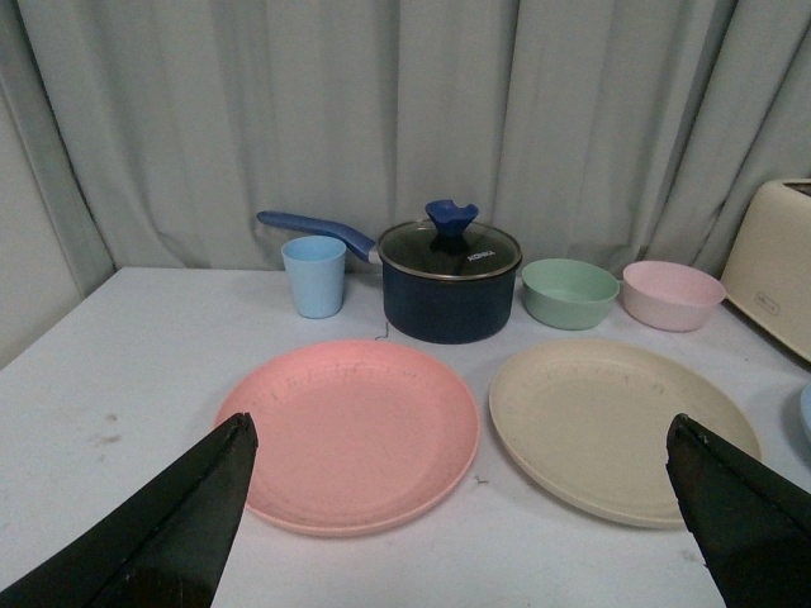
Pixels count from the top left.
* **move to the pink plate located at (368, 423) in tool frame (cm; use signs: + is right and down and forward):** -4, 25, 27
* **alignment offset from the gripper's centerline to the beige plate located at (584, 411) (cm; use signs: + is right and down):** 16, 25
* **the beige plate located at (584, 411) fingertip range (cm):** 42
